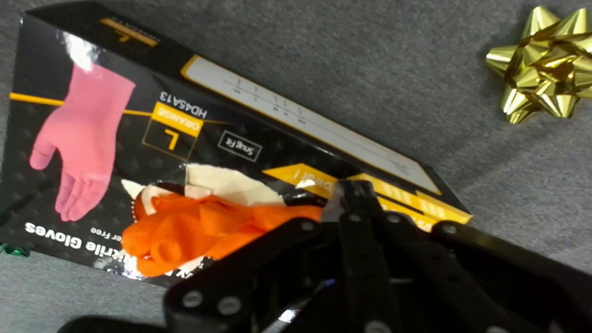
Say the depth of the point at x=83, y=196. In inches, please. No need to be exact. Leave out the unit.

7

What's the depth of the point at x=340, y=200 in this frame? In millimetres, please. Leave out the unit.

151

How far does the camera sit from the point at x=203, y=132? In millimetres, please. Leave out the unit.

163

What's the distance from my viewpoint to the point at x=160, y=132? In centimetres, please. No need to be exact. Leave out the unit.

16

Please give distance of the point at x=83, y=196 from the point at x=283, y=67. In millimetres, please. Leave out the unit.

129

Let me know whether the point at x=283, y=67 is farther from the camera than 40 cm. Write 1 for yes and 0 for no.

0

